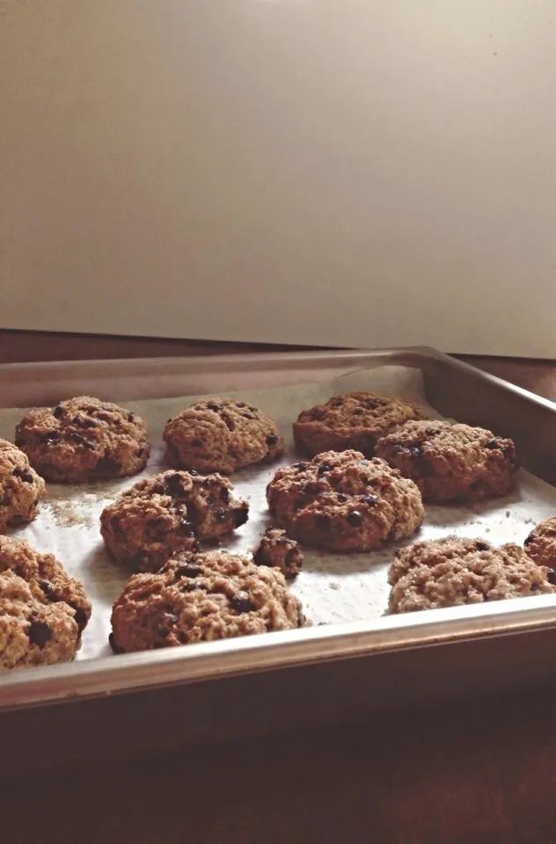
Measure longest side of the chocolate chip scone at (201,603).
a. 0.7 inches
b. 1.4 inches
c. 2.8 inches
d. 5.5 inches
c.
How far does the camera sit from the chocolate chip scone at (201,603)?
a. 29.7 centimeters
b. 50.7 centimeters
b.
